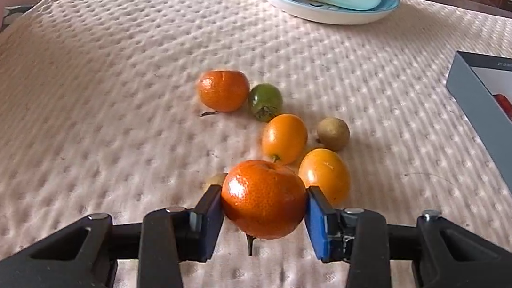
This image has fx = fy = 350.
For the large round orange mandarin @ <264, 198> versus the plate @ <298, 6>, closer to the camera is the large round orange mandarin.
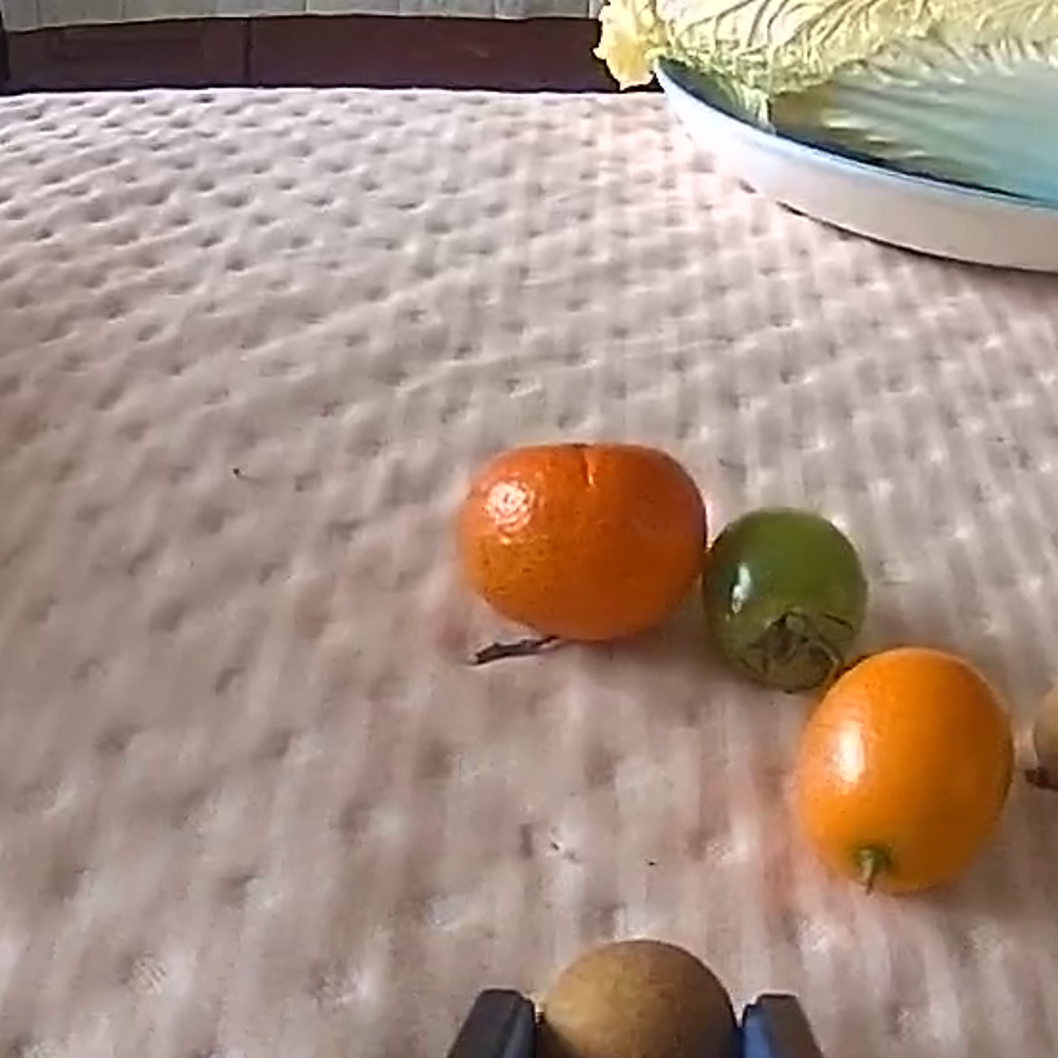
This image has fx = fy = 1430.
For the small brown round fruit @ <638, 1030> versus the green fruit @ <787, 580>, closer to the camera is the small brown round fruit.
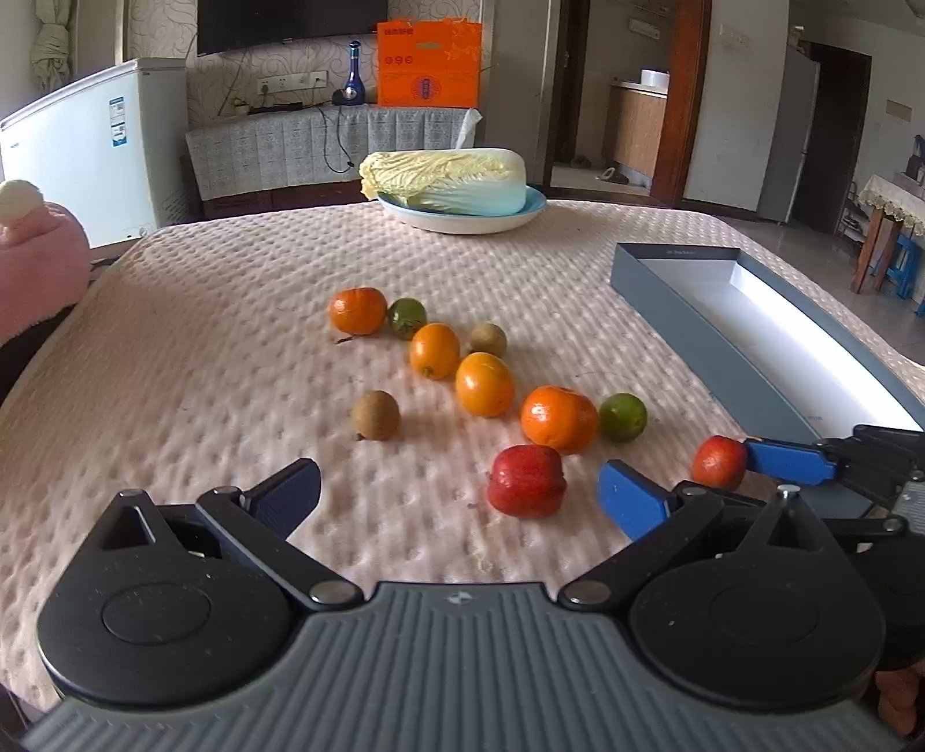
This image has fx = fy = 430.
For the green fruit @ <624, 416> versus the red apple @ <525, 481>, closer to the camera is the red apple.
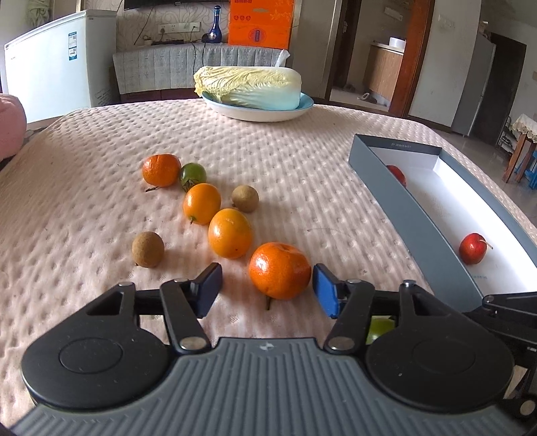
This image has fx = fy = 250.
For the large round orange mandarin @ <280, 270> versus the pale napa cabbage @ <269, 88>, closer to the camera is the large round orange mandarin.
